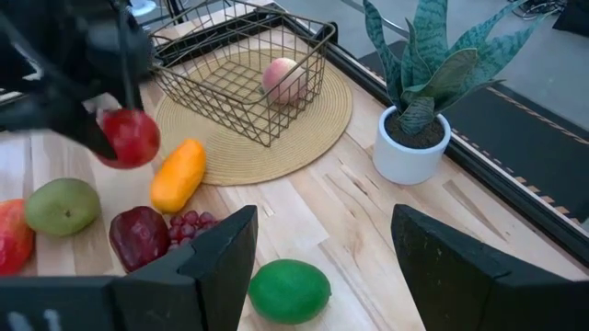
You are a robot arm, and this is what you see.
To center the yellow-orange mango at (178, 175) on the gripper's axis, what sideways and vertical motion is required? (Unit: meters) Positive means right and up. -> [-0.177, -0.099]
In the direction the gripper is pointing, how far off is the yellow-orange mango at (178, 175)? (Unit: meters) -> 0.289
